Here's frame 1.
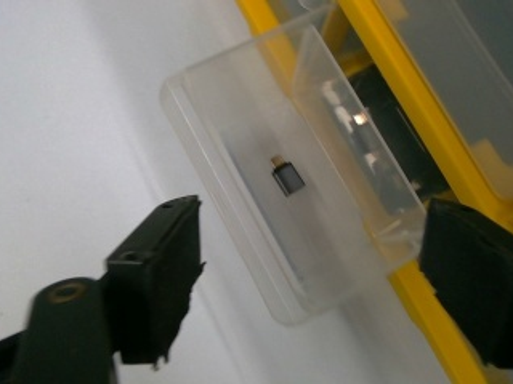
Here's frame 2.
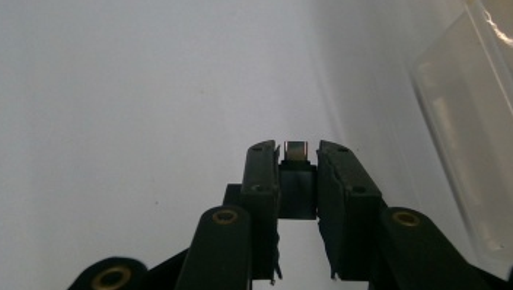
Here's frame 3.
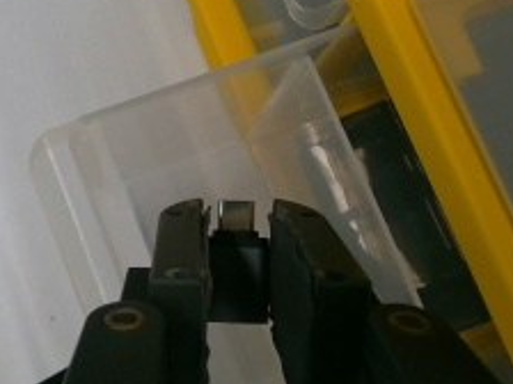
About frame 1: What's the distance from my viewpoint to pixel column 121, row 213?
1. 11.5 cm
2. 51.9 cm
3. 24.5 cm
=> 3.
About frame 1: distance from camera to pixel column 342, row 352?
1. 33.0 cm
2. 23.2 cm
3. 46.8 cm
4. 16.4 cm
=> 2.
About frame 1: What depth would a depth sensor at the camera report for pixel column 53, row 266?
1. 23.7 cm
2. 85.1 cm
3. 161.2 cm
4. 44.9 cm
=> 1.
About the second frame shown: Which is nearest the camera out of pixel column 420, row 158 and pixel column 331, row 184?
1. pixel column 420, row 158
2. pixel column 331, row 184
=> 2.
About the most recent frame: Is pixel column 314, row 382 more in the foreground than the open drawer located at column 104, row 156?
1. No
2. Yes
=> 2.
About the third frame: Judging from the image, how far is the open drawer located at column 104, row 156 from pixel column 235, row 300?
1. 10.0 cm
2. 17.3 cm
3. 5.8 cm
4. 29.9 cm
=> 3.
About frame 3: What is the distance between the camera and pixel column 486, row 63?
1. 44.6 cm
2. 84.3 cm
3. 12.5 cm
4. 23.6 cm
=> 3.
